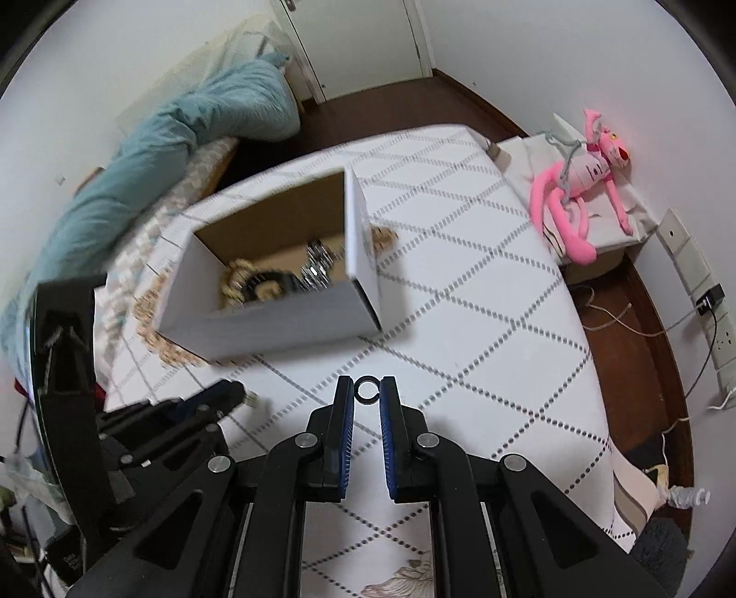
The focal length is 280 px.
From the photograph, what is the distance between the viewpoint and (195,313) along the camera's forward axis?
241mm

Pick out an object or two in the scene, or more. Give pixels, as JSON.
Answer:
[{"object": "dark ring", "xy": [367, 388]}]

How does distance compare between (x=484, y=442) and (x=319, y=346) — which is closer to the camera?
(x=484, y=442)

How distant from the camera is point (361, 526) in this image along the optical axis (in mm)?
150

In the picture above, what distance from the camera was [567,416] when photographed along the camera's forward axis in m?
0.145

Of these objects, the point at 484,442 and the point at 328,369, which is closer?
the point at 484,442

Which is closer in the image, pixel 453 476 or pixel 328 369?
pixel 453 476

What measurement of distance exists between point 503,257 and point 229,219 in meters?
0.255

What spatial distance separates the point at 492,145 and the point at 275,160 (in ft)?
4.412

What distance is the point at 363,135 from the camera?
1255mm

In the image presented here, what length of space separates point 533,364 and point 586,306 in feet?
2.008

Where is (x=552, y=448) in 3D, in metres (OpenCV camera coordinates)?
(0.121, 0.089, 0.140)

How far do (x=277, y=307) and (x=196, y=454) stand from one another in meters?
0.102

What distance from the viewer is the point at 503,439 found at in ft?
0.508

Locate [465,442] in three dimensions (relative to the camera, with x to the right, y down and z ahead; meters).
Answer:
(0.064, 0.084, 0.162)

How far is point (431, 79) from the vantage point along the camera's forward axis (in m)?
1.566

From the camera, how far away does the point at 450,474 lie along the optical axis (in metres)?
0.060

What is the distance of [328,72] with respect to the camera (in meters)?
1.539
